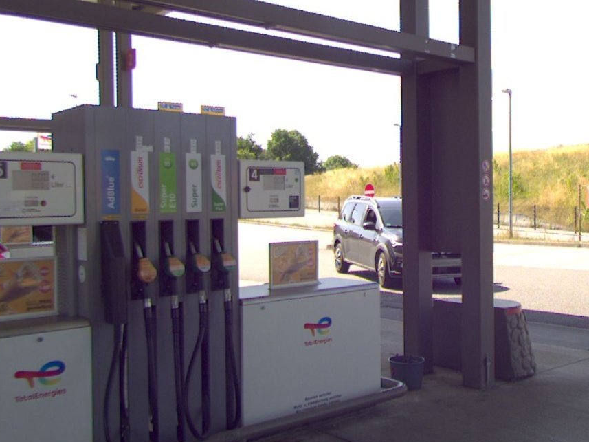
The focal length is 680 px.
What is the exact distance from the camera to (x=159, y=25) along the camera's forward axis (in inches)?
177

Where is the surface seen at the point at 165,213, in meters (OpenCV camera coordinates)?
(-0.72, -0.04, 4.03)

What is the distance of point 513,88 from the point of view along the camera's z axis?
22728 millimetres

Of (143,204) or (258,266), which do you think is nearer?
(143,204)

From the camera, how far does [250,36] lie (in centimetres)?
491

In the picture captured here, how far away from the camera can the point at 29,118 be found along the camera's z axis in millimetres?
10251

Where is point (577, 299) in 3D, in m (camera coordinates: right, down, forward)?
(4.36, 1.17, 10.09)

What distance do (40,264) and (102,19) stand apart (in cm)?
147

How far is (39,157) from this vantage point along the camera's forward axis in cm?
361

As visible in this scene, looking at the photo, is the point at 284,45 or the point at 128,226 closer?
the point at 128,226

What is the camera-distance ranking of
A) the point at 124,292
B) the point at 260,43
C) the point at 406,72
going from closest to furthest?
the point at 124,292, the point at 260,43, the point at 406,72

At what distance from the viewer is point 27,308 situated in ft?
12.6

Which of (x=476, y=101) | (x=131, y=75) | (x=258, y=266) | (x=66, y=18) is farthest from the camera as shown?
(x=258, y=266)

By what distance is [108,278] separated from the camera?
376 cm

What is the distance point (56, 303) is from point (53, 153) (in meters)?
0.81

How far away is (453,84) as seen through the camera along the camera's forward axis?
5.89 metres

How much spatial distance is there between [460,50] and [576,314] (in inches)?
192

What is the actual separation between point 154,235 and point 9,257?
0.73 metres

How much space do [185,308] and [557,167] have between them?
154 feet

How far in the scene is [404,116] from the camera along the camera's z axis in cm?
607

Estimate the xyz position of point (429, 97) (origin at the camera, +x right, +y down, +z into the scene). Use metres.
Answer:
(1.21, -1.07, 6.01)

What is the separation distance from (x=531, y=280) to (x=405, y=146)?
25.2ft

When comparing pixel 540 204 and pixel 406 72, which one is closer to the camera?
pixel 406 72
